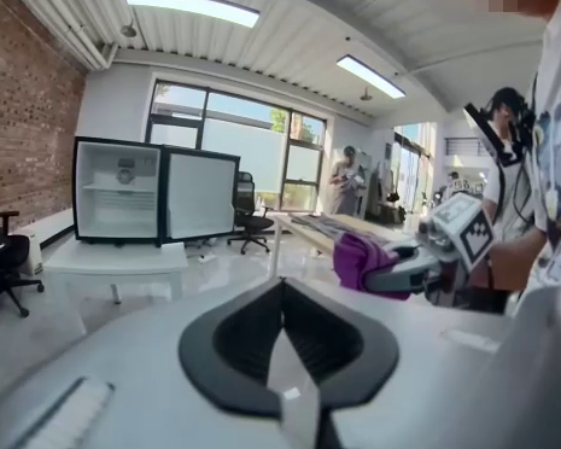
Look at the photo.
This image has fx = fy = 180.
I want the one farther from the camera, the spot at (x=348, y=239) or the fridge seen at (x=120, y=193).
The fridge seen at (x=120, y=193)
Looking at this photo, is the spot at (x=129, y=264) or the spot at (x=193, y=256) farther from where the picture was taken?
The spot at (x=193, y=256)
How far is the fridge seen at (x=120, y=193) to the spot at (x=348, y=239)? Use m. Round it.
0.9 m
How far does the spot at (x=320, y=89) lie from the point of view of this shot? Use m. Round it.
2.6 m
Which lies at a shorter distance from the camera: the spot at (x=210, y=111) or the spot at (x=299, y=145)?
The spot at (x=210, y=111)
For this image, determine the depth of the spot at (x=177, y=82). Use m. Round it.
2.1 m
